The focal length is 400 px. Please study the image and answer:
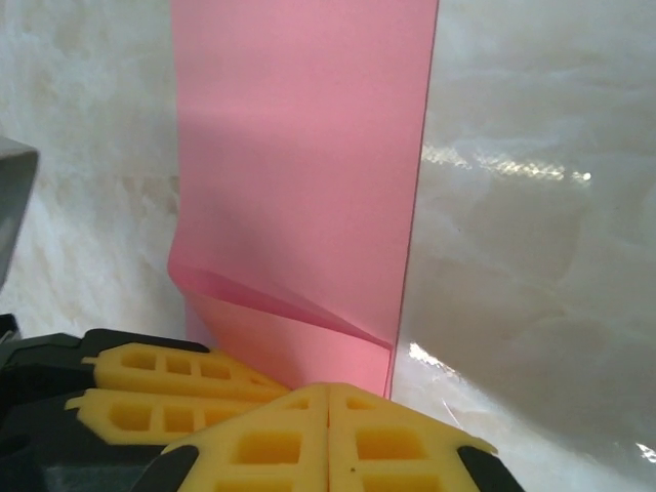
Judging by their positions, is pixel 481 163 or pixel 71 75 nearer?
pixel 481 163

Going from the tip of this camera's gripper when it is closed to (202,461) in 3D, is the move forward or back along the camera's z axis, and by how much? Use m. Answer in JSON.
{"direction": "back", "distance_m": 0.034}

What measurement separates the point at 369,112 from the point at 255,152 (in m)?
0.041

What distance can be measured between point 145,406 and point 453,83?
0.360 ft

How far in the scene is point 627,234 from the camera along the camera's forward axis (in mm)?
74

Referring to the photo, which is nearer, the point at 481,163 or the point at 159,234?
the point at 481,163

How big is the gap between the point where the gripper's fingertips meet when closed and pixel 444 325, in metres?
0.033

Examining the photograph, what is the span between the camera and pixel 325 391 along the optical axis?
0.085 meters

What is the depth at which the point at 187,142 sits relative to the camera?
14.2cm

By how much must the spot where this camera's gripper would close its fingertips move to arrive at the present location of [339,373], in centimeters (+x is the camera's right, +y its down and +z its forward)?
(0.3, 0.2, 2.8)

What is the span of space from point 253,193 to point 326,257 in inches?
1.30

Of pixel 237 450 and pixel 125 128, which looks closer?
pixel 237 450

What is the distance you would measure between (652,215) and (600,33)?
3.4 centimetres

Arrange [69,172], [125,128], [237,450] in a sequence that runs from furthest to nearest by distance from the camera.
[69,172] → [125,128] → [237,450]

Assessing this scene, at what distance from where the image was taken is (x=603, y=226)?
0.076m

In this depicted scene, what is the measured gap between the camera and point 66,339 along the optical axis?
12.2 centimetres

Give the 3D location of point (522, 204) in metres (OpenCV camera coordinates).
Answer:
(0.040, -0.010, 0.083)

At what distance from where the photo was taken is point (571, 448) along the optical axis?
87 millimetres

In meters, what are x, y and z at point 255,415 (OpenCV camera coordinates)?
(-0.013, 0.030, 0.073)

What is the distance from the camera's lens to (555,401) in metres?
0.087

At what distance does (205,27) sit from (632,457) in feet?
0.516

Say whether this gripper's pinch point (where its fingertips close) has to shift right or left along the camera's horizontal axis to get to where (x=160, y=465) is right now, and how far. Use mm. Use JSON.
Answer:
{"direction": "left", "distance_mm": 25}

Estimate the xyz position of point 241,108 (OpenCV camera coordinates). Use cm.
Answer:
(-2.7, -4.4, 12.4)

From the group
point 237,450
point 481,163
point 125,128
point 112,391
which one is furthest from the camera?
point 125,128

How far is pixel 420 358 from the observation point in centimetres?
10.4

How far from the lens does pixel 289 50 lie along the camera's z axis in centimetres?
11.0
